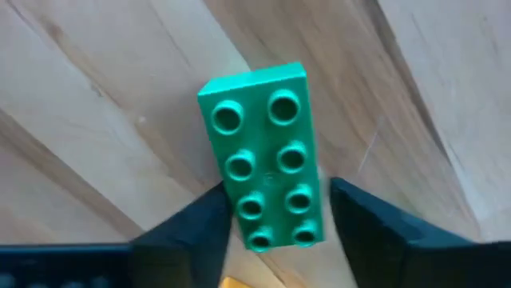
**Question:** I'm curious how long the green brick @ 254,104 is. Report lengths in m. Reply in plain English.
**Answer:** Based on the photo, the length of the green brick @ 254,104 is estimated at 0.061 metres.

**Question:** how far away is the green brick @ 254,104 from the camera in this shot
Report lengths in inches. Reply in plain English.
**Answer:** The range from the camera to the green brick @ 254,104 is 2.9 inches.

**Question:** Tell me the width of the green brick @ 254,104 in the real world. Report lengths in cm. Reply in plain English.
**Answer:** The green brick @ 254,104 is roughly 3.0 centimetres across.

